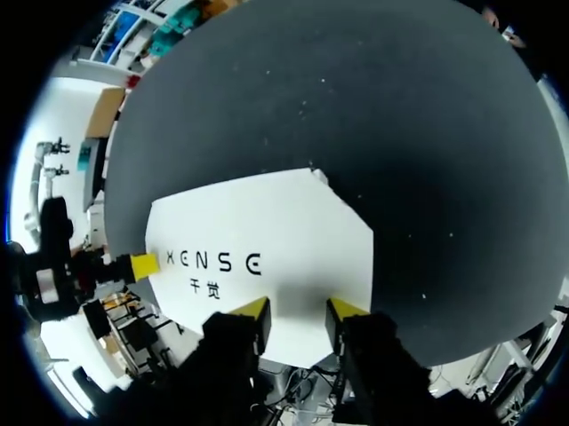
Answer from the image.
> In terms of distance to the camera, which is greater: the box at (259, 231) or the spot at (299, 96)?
the spot at (299, 96)
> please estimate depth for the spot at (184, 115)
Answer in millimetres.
206 mm
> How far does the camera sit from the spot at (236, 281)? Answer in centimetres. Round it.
13 cm
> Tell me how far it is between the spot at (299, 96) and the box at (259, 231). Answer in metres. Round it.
0.14 m
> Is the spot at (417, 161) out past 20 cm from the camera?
nope
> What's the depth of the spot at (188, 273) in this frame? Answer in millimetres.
151 mm
